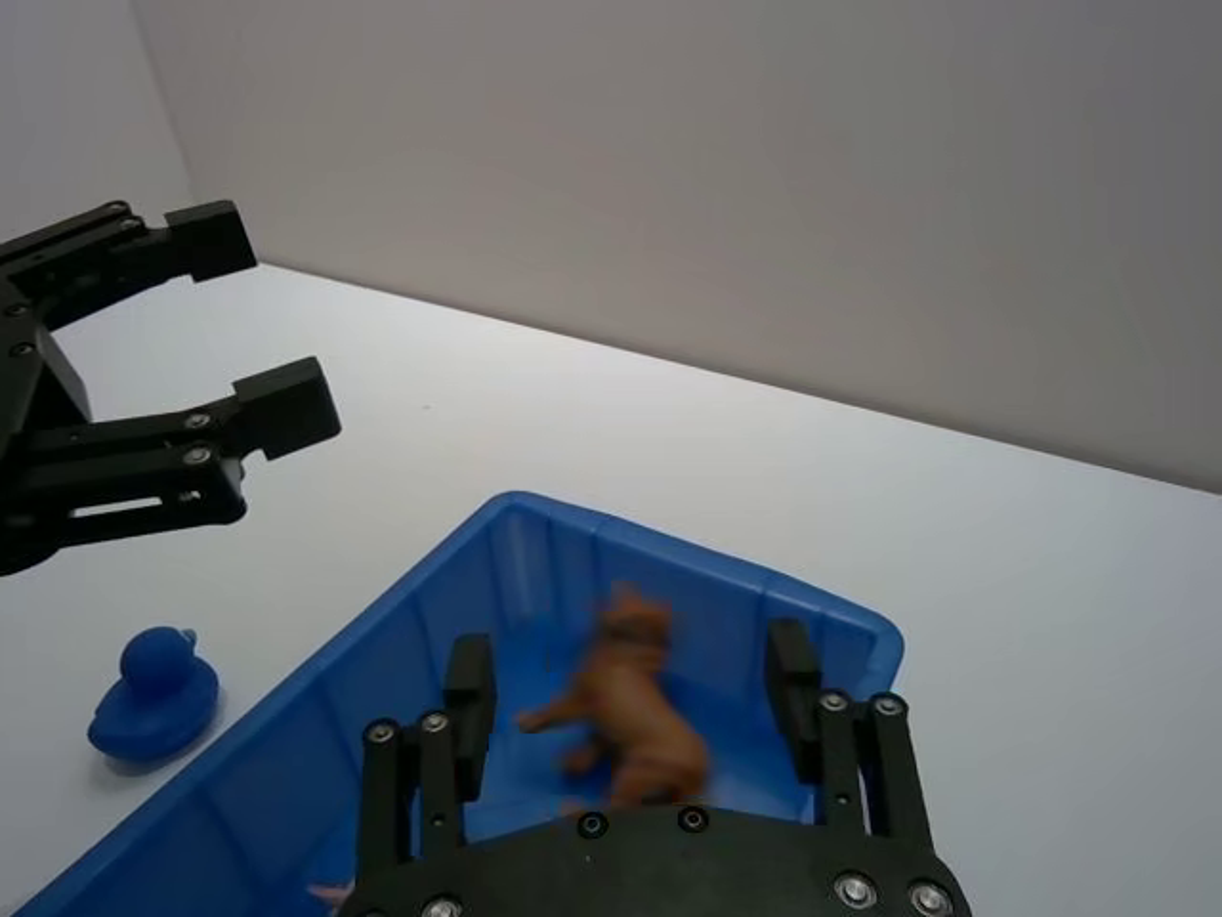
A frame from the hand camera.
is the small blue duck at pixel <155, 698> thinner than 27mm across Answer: nope
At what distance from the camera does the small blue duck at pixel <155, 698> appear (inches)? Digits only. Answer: 12.2
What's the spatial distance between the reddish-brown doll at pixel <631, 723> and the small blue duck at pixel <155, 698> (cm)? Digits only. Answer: 20.0
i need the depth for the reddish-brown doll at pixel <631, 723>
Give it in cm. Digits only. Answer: 27.8
